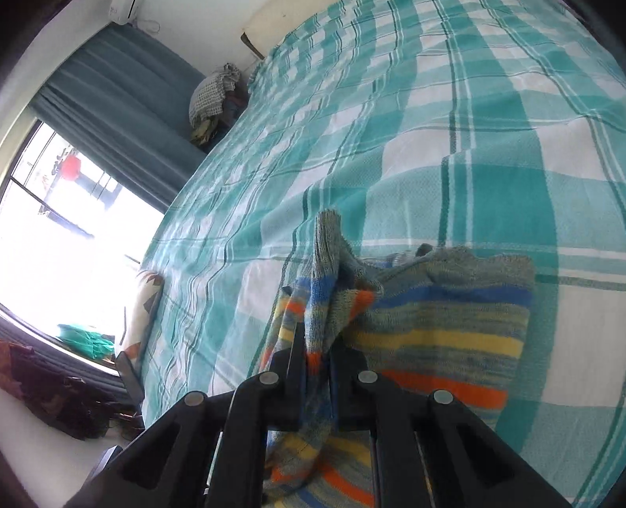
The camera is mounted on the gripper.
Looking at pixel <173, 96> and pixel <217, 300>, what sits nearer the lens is pixel <217, 300>.
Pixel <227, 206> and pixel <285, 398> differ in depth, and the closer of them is pixel <285, 398>.
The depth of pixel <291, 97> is 755 millimeters.
